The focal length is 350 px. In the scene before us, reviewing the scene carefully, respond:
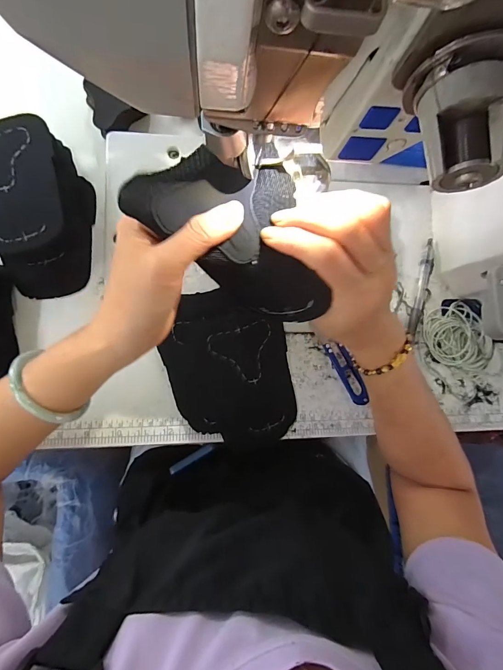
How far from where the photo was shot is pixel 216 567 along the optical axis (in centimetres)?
22.9

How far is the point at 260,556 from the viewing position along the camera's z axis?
237 millimetres

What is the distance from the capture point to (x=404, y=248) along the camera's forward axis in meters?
0.415

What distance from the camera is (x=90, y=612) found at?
206 millimetres

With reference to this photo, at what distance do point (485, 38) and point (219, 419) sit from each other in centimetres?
33.1

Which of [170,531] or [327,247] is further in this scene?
[170,531]

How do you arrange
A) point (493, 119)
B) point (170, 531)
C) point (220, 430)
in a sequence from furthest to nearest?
point (220, 430)
point (170, 531)
point (493, 119)

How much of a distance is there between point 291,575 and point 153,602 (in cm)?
8.7

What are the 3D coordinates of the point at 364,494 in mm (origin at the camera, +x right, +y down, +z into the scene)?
(137, 194, 424)

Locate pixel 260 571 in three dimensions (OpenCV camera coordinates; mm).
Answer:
(6, 154, 227)

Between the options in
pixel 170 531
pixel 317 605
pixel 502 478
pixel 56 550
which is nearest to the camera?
pixel 317 605

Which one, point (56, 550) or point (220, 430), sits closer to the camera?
point (220, 430)

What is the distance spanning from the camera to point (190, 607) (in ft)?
0.677

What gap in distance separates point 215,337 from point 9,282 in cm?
22.1

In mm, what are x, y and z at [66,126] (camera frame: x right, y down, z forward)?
(-336, -378, 636)

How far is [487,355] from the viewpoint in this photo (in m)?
0.417

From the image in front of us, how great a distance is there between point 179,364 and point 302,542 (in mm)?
199

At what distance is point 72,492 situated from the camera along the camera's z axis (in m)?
0.498

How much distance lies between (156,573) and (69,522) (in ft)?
1.124

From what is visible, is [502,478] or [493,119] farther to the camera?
[502,478]

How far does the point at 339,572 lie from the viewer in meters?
0.239

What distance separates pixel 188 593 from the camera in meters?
0.214

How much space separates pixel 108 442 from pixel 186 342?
0.421ft
